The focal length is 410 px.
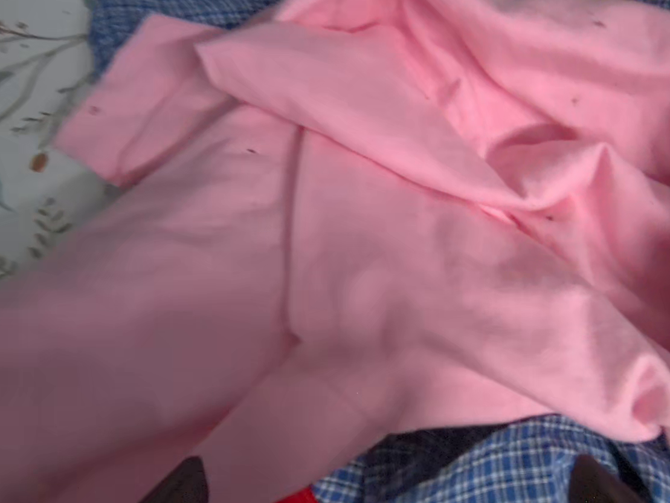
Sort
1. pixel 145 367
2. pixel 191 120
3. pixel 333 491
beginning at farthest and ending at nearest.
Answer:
pixel 191 120, pixel 333 491, pixel 145 367

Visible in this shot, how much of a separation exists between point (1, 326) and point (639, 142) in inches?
9.96

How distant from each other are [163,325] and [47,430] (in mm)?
35

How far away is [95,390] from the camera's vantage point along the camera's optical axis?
12.1cm

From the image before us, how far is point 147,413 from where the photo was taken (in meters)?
0.122

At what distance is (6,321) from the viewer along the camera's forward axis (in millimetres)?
126

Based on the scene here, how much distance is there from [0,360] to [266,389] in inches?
2.77

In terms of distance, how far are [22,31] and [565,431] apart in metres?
0.314

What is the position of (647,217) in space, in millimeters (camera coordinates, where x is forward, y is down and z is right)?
(169, -15, 144)

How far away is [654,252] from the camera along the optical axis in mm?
170

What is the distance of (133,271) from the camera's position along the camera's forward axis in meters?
0.134

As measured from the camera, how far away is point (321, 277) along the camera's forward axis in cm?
13.4

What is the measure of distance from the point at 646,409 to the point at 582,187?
92mm

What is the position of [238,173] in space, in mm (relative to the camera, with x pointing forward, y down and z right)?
(162, -28, -36)

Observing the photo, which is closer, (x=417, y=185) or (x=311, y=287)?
(x=311, y=287)

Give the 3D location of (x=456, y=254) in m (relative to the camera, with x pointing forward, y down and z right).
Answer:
(0.148, 0.001, 0.046)

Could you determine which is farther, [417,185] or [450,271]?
[417,185]

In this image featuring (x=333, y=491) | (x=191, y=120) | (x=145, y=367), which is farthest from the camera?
(x=191, y=120)

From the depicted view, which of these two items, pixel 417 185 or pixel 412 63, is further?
pixel 412 63

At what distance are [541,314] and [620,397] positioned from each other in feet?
0.113

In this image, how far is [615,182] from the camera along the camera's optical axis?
170mm

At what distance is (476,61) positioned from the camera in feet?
0.629

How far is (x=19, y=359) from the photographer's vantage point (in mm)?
123
